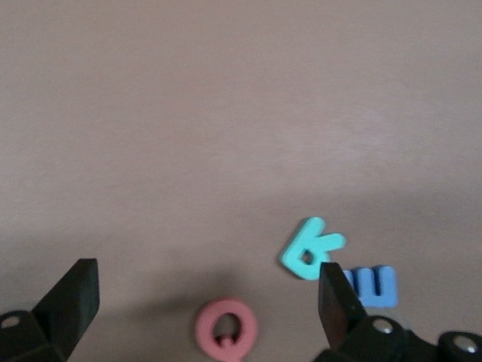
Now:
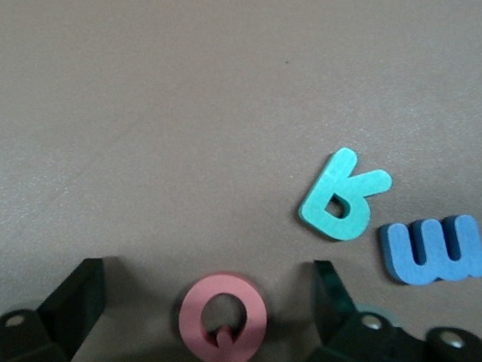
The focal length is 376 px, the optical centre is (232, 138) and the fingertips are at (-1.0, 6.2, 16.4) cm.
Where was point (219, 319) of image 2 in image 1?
[223, 330]
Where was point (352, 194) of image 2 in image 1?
[318, 248]
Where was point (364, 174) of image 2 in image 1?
[327, 236]
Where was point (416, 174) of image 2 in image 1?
[360, 238]
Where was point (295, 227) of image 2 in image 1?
[277, 269]
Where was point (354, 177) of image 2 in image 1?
[321, 237]
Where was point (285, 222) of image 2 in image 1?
[270, 264]
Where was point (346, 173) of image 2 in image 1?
[315, 234]
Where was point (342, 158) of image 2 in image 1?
[313, 223]
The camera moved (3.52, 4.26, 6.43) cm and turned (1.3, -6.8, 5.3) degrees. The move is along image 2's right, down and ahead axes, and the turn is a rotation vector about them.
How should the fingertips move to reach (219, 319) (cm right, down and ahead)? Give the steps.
Same point in image 1: (223, 330)
Lens distortion: small
With the camera's turn undone = (223, 330) rotated by (-1.3, 6.8, -5.3) degrees = (286, 340)
Parallax in x = 286 - 219 = 67 px
Pixels from centre = 286 - 232 = 54 px
Depth = (focal length * move right - pixels from centre * move ahead) / parallax = (376 * 3.52 - 54 * 6.43) / 67 = (1323.52 - 347.22) / 67 = 976.3 / 67 = 14.6 cm
Right of the camera = (x - centre x) * depth / focal length = (219 - 232) * 14.6 / 376 = -0.5 cm
Down from the camera = (y - centre y) * depth / focal length = (319 - 138) * 14.6 / 376 = 7.0 cm
From the fingertips = (right, down, depth) - fingertips = (-0.5, 7.0, 14.6) - (-1.0, 6.2, 16.4) = (0.5, 0.8, -1.8) cm
Between the fingers? yes
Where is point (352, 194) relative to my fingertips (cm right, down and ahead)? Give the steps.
Same point in image 1: (318, 248)
Lens distortion: small
With the camera's turn undone = (318, 248) rotated by (-1.3, 6.8, -5.3) degrees = (378, 251)
Parallax in y = 251 - 194 = 57 px
Pixels from centre = 251 - 138 = 113 px
Depth = (focal length * move down - pixels from centre * move ahead) / parallax = (376 * 4.26 - 113 * 6.43) / 57 = (1601.76 - 726.59) / 57 = 875.17 / 57 = 15.4 cm
Right of the camera = (x - centre x) * depth / focal length = (352 - 232) * 15.4 / 376 = 4.9 cm
Down from the camera = (y - centre y) * depth / focal length = (194 - 138) * 15.4 / 376 = 2.3 cm
From the fingertips = (right, down, depth) - fingertips = (4.9, 2.3, 15.4) - (-1.0, 6.2, 16.4) = (5.9, -3.9, -1.0) cm
Between the fingers? no
